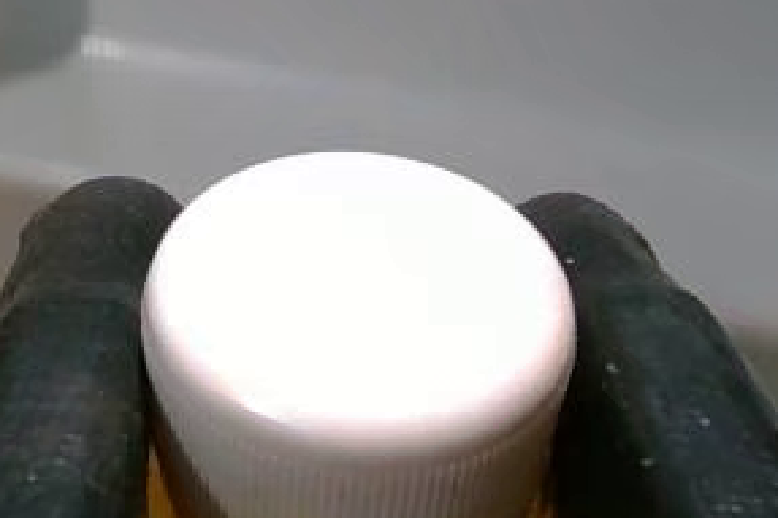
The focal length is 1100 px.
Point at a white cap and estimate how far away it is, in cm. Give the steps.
Pixel: (359, 318)
Endpoints: (155, 385), (562, 385)
Size in pixels = 562 - 155 = 407 px
True size ≈ 2.5 cm
Depth = focal length × true size / size in pixels = 1100 × 2.5 / 407 = 6.8 cm
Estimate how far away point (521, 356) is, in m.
0.069
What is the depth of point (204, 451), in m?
0.068
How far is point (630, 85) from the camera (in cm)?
28.3
